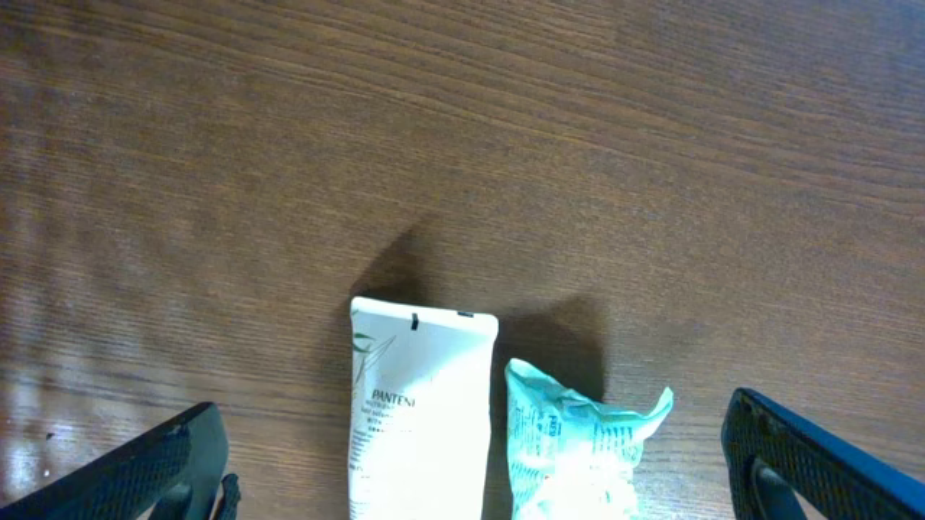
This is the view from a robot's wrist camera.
How far laterally do the gripper fingers have to travel to be aligned with the tube at [422, 345] (meters)?
=> 0.017 m to the left
The pale green pouch within 0.068 m of the fingers' ends? Return a boolean.
=> false
The tube at [422, 345] — how far ahead of the fingertips along the approach axis (meters)?
=> 0.096 m
